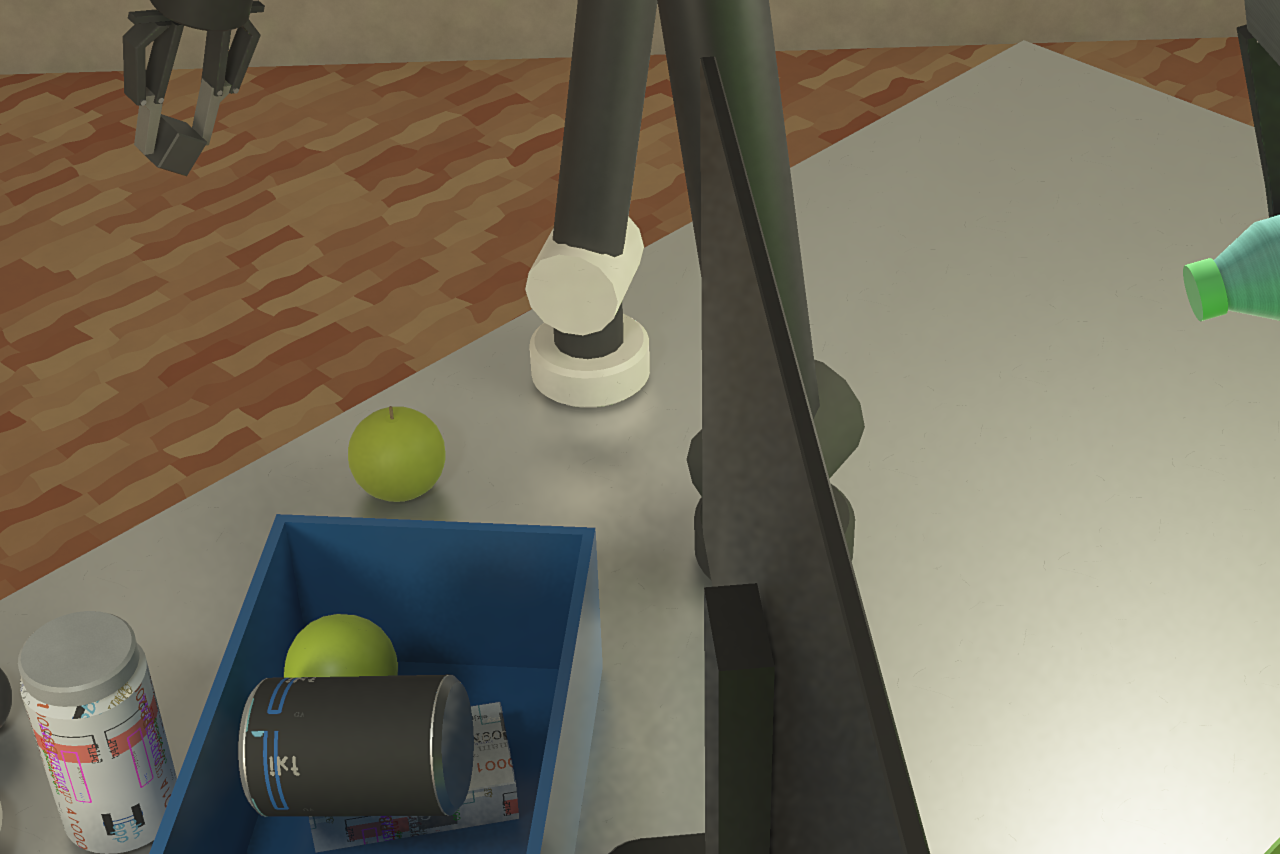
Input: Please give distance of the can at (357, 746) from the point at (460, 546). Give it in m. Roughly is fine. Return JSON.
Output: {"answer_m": 0.22}
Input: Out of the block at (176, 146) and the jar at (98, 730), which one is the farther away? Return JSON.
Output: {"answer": "block"}
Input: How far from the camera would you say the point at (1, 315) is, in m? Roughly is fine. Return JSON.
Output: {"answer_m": 2.83}
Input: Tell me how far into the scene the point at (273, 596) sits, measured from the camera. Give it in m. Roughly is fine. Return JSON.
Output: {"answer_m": 1.15}
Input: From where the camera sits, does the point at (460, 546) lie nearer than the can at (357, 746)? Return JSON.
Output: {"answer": false}
